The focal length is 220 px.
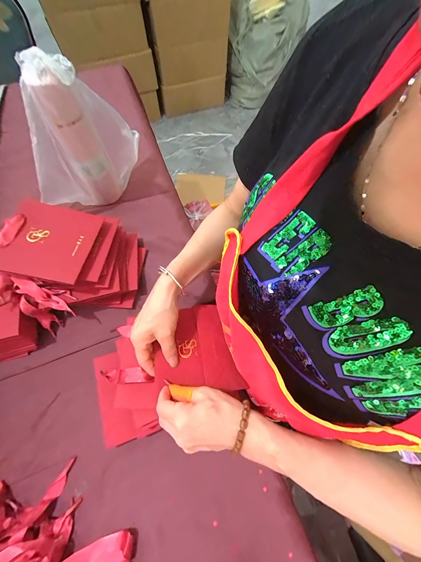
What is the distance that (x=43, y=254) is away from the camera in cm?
40.1

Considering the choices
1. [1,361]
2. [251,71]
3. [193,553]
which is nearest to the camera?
[193,553]

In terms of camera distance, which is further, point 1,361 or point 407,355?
point 1,361

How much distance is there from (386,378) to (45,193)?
2.009ft

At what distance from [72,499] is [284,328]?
0.423 m

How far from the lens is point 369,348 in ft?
0.458

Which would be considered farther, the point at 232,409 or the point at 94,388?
the point at 94,388

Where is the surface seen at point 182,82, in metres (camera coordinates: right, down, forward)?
(-0.267, -1.885, 2.098)

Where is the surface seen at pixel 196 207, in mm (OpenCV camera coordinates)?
(-65, -346, 1036)

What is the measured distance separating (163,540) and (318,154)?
52.2 centimetres

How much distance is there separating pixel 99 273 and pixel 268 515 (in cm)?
47.2

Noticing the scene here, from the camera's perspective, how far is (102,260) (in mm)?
397

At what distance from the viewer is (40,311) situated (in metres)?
0.391

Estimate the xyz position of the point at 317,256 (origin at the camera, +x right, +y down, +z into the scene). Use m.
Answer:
(0.084, -0.019, 0.173)

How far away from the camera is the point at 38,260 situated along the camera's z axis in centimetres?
40.3

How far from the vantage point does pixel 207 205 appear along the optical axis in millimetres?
1056

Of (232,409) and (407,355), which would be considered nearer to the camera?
(407,355)

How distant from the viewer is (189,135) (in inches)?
84.35

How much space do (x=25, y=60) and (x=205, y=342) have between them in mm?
495

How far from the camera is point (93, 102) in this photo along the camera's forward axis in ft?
1.302

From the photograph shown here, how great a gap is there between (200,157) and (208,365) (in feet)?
6.684

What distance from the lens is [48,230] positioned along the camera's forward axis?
1.248ft

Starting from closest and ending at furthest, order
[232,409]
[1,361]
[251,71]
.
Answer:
[232,409], [1,361], [251,71]
